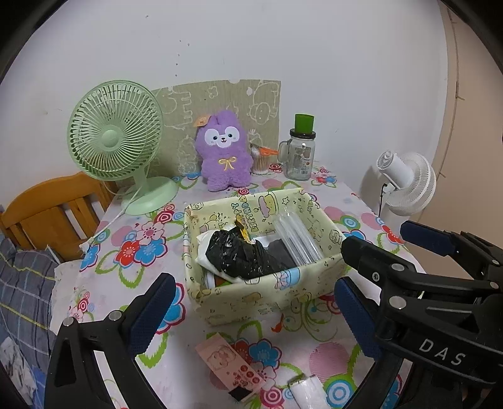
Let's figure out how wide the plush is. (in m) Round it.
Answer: 0.13
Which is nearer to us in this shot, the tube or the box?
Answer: box
